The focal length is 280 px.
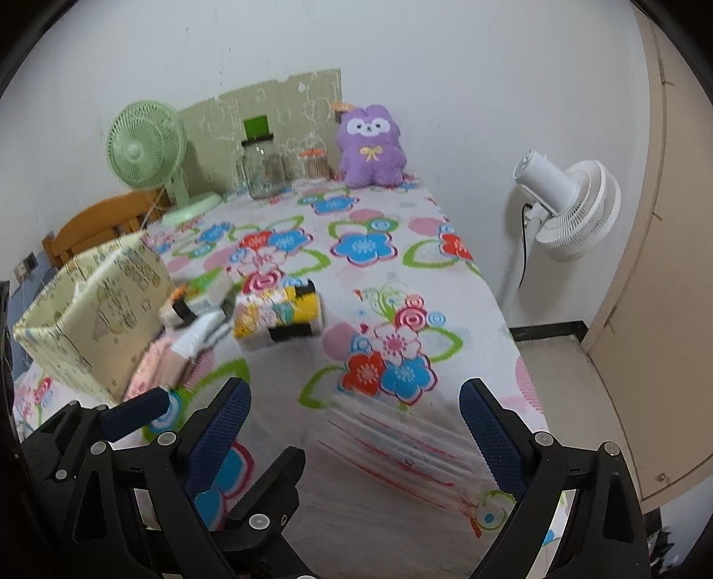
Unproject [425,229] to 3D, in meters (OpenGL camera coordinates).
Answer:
(0.098, 0.105, -0.361)

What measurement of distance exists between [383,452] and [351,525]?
0.050m

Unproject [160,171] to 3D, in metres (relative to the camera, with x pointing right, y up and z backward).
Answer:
(-0.418, 0.289, -0.432)

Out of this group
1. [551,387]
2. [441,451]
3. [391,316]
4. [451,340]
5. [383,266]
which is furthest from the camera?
[551,387]

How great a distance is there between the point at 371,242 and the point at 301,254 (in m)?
0.089

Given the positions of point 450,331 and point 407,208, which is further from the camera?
point 407,208

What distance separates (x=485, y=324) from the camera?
8.59 inches

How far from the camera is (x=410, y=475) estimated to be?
134 mm

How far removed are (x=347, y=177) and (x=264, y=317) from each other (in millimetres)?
420

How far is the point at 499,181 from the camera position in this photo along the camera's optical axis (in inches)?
25.10

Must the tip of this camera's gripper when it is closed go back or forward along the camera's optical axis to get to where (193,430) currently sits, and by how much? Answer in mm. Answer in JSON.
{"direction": "back", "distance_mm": 57}

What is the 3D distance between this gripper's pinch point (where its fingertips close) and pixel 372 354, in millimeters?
79

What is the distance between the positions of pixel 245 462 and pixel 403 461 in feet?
0.325

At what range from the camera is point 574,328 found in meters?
1.021

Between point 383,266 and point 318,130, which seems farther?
point 318,130

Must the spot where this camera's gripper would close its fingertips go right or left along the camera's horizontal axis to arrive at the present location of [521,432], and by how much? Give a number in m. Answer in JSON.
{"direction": "right", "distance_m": 0.053}

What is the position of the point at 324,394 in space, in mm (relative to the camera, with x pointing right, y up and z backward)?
(-21, -62, -184)

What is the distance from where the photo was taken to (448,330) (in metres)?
0.217

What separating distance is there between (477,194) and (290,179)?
513 millimetres

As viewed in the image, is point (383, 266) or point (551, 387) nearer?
point (383, 266)

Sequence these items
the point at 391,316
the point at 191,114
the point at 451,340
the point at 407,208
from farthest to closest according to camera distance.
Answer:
the point at 191,114, the point at 407,208, the point at 391,316, the point at 451,340

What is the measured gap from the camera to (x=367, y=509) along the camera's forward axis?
121 millimetres

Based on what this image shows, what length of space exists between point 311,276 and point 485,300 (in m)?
0.181

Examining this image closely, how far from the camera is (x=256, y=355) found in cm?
21.6

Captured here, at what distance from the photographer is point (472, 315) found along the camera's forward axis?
22.7 cm

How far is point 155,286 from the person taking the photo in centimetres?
23.9

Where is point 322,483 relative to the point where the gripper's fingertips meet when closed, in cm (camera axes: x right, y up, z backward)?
(-2.0, -6.7, -0.6)
